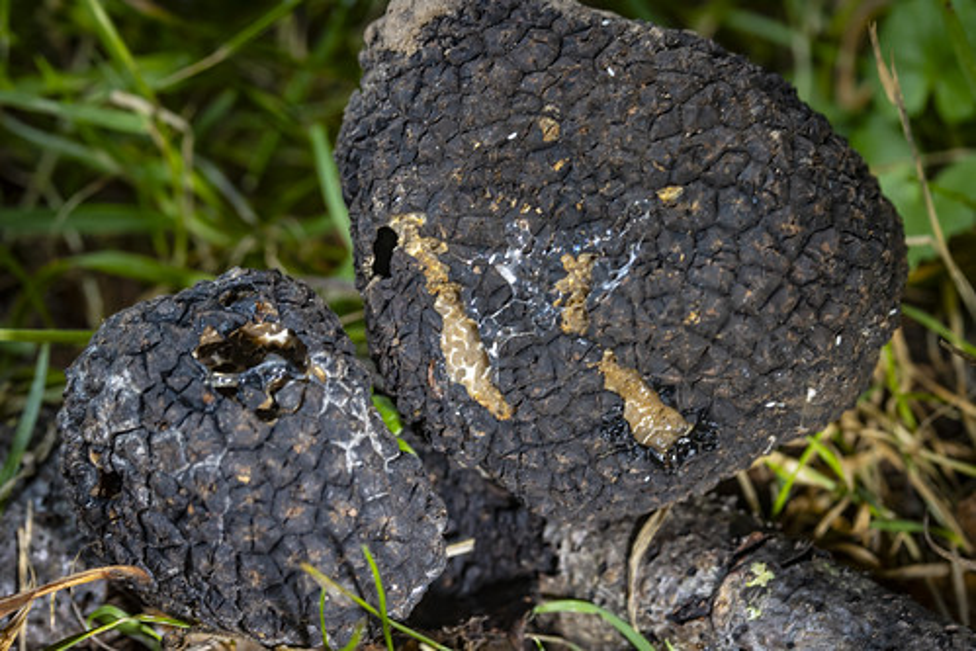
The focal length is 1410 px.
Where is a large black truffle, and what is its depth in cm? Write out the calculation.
Position in the image: (243, 462)
Endpoints: (102, 325), (403, 614)
Size in the image = sqrt((403 - 102)^2 + (614 - 325)^2) = 417 px
Actual size: about 4.3 cm
Depth = focal length * actual size / size in the image = 1410 * 4.3 / 417 = 14.5 cm
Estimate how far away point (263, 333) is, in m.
0.15
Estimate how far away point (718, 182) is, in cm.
14.5
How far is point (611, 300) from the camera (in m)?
0.14
